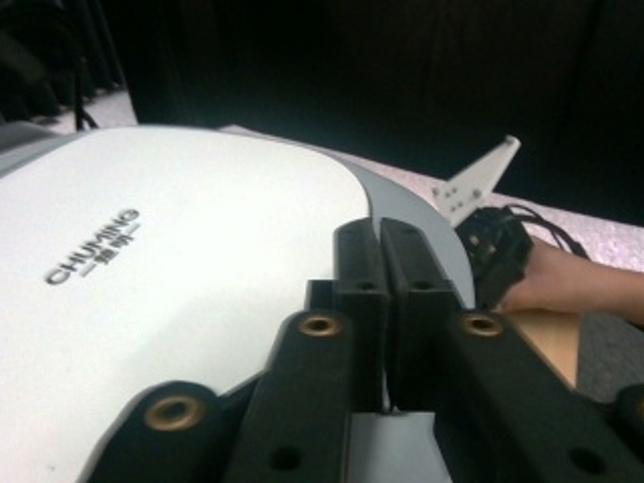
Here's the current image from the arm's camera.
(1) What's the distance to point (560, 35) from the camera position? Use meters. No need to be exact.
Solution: Point (560, 35) sits 0.92 meters from the camera.
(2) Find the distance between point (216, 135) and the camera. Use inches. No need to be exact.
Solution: From the viewpoint of this photo, point (216, 135) is 8 inches away.
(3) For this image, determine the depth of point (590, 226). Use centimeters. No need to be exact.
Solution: Point (590, 226) sits 102 centimeters from the camera.
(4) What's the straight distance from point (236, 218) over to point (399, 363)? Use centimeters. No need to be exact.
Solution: The straight-line distance between point (236, 218) and point (399, 363) is 9 centimeters.
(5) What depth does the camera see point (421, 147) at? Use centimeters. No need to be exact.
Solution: Point (421, 147) appears at a camera distance of 122 centimeters.
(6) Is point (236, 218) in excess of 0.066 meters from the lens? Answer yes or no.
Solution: Yes
